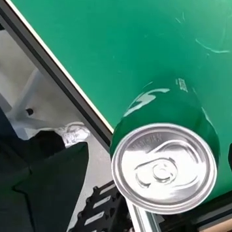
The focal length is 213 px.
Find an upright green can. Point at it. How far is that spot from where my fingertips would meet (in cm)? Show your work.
Where the fingertips would meet: pixel (160, 151), depth ≈ 10.9 cm
Upright green can: pixel (167, 144), depth ≈ 10.5 cm
Forward = object depth - fingertip depth = 10.5 - 10.9 = -0.4 cm
Right of the fingertips ≈ 0.3 cm
Down from the fingertips ≈ -0.5 cm
Distance = sqrt(forward^2 + right^2 + down^2) = sqrt((-0.4)^2 + 0.3^2 + (-0.5)^2) = 0.7 cm
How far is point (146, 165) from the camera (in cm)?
10.9
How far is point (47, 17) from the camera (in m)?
0.211
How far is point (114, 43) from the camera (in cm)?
21.2
